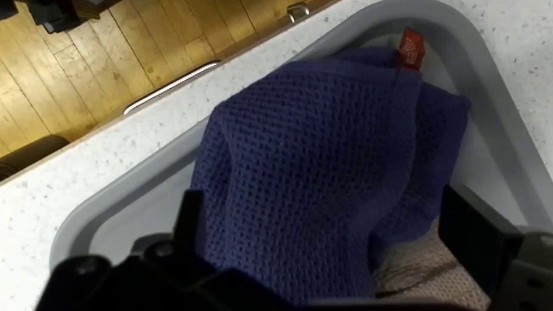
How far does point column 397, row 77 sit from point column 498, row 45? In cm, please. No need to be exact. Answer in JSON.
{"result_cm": 11}
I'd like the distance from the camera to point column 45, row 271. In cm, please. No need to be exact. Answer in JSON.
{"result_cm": 28}
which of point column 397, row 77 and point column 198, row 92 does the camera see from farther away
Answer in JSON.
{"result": "point column 198, row 92"}
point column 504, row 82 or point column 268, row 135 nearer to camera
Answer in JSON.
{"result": "point column 268, row 135"}
